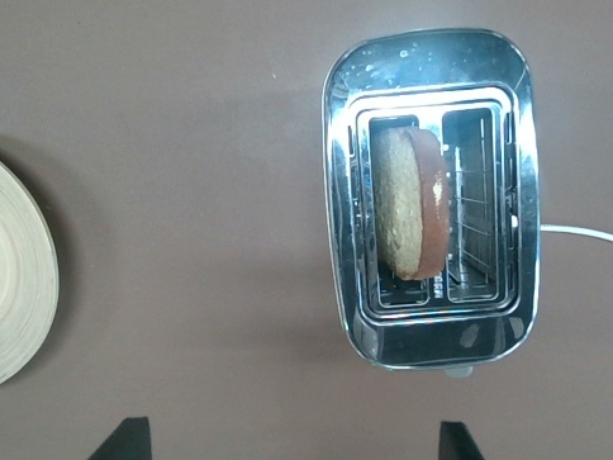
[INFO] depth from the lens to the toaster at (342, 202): 36 centimeters
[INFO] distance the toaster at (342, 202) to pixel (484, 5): 30 centimeters
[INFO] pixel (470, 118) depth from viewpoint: 37 centimeters
